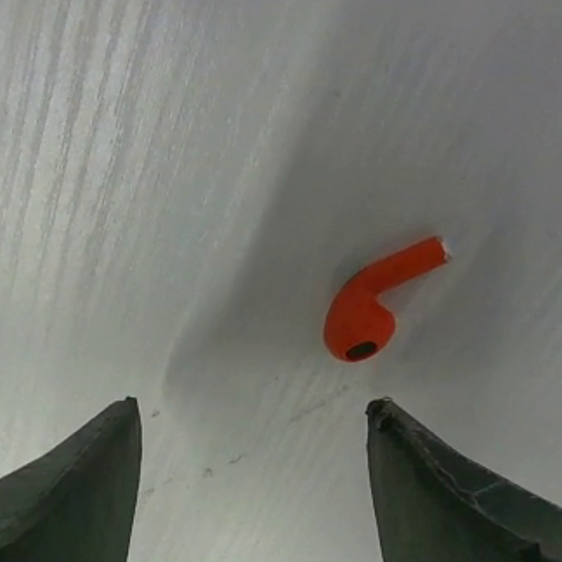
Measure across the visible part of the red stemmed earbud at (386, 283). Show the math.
True size: about 2.9 cm
Opposite edges: (335, 354), (417, 242)
Size in the image = sqrt((417 - 335)^2 + (354 - 242)^2) = 139 px
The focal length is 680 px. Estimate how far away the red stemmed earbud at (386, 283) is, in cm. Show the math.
Depth = focal length * true size / size in the image = 680 * 2.9 / 139 = 14.2 cm
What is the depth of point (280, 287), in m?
0.151
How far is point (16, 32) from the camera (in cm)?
13.3
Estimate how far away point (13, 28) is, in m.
0.133
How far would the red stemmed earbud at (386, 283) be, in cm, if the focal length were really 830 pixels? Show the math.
Depth = focal length * true size / size in the image = 830 * 2.9 / 139 = 17.3 cm
